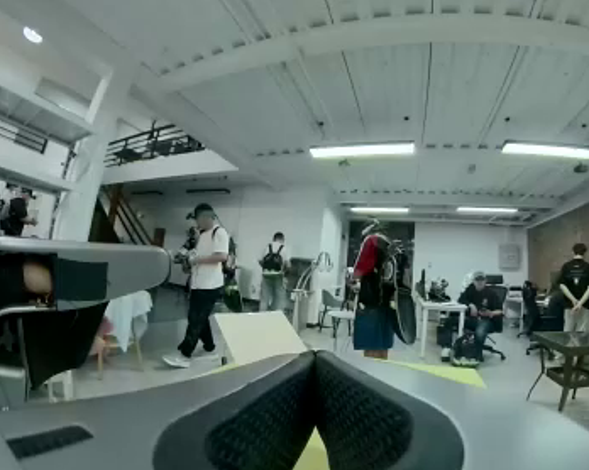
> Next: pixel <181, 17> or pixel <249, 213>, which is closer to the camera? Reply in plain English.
Pixel <181, 17>, it seems.
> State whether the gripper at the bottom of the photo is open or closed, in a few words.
closed, tips touching
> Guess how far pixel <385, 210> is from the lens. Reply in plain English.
Looks like 5.17 meters.
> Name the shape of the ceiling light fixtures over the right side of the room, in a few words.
long and rectangular
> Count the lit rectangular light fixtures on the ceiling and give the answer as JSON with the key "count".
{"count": 4}
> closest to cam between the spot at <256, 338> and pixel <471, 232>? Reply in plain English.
The spot at <256, 338>, I think.
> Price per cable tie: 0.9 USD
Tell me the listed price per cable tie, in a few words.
0.9 USD
